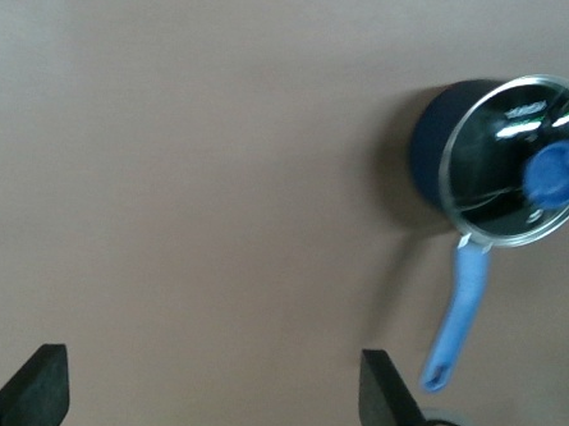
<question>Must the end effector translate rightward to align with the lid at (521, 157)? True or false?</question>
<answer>True</answer>
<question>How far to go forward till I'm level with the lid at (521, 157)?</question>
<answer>Roughly 0.332 meters</answer>
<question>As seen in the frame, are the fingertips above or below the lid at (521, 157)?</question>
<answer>Below</answer>
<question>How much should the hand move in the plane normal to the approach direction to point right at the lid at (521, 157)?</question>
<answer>Right: 0.283 meters, up: 0.065 meters</answer>
